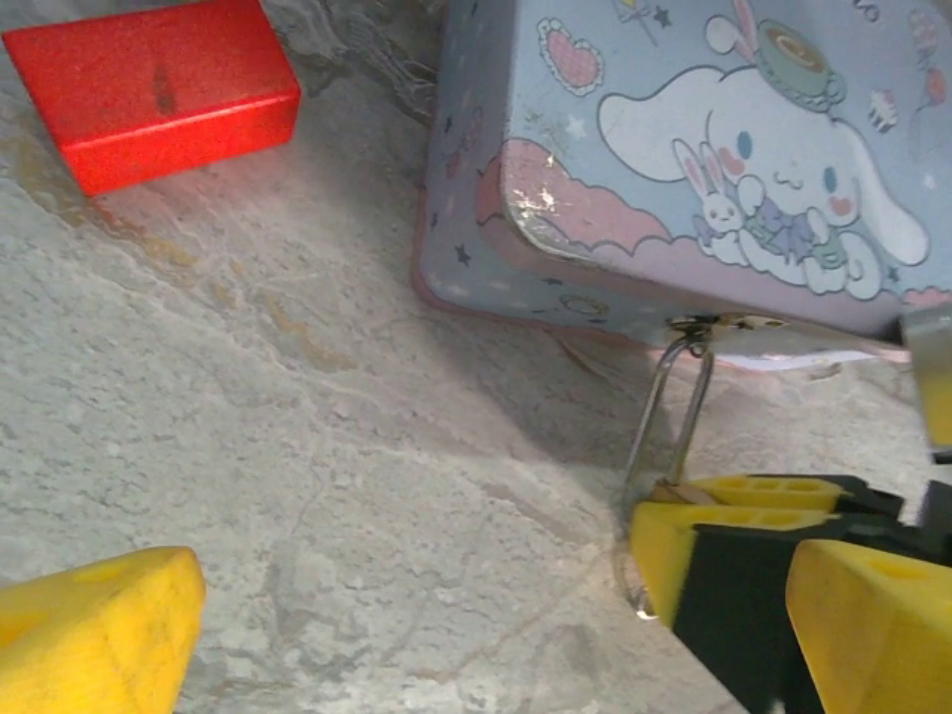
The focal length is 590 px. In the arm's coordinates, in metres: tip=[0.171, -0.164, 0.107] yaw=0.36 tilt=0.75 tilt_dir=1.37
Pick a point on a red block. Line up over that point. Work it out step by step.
Red block: at (146, 95)
Spot straight below the gripper: (354, 520)
Error right in the image ~ -0.062 m
Error up in the image ~ 0.106 m
Image right, in the arm's axes = (cos(yaw), sin(yaw)) = (cos(0.36), sin(0.36)) = (0.936, 0.352)
Image up, in the arm's axes = (-sin(yaw), cos(yaw)) = (-0.352, 0.936)
Move = error right * image right + error up * image up = -0.062 * (0.936, 0.352) + 0.106 * (-0.352, 0.936) = (-0.095, 0.077) m
Goal = tip + move = (0.171, -0.164) + (-0.095, 0.077) = (0.076, -0.087) m
Length of the move = sqrt((-0.095)**2 + 0.077**2) = 0.122 m
Already lined up (within 0.02 m)? 0.122 >= 0.02, so no
